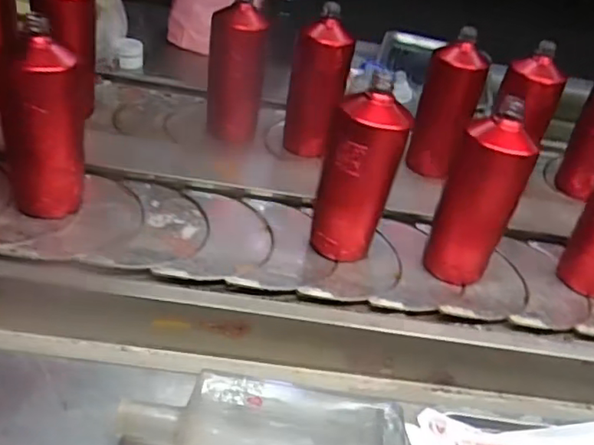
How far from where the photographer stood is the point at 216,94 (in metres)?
0.889

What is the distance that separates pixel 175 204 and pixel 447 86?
428 millimetres

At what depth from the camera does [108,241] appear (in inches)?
26.65

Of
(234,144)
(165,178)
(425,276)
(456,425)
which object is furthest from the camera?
(234,144)

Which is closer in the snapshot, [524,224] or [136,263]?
[136,263]

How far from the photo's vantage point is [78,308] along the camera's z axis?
0.584 metres

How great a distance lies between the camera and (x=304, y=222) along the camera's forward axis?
764 millimetres

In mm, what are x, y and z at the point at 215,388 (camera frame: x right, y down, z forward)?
(-67, 137, 485)

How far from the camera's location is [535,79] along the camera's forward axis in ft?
2.758

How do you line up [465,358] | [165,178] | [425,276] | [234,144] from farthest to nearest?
[234,144] > [165,178] > [425,276] > [465,358]

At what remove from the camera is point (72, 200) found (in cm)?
68.3

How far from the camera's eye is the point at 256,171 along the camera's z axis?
0.873 metres

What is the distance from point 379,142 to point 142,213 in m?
0.304

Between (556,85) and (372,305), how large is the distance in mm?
453

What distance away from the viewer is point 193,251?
673mm

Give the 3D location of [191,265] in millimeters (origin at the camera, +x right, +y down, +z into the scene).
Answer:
(-116, 47, 648)

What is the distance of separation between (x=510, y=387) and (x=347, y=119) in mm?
343

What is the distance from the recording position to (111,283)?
58.9cm

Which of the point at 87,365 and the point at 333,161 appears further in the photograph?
the point at 333,161

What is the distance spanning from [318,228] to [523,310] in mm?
254

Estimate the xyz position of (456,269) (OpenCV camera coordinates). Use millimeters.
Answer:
(188, 55, 695)

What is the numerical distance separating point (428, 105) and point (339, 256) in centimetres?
32.6

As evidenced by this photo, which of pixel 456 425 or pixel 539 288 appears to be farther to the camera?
pixel 539 288
